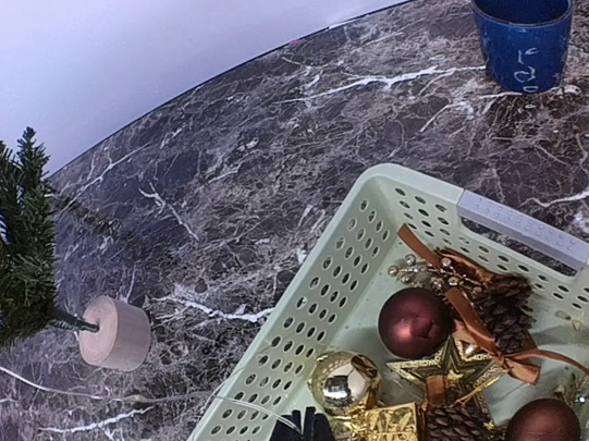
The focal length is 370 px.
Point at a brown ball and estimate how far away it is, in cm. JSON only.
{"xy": [414, 322], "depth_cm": 21.8}
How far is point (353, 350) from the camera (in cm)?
27.2
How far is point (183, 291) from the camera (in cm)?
37.9
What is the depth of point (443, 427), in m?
0.193
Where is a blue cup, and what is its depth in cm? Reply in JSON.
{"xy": [522, 27], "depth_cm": 21.8}
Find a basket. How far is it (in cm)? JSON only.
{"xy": [527, 232], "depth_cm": 17.0}
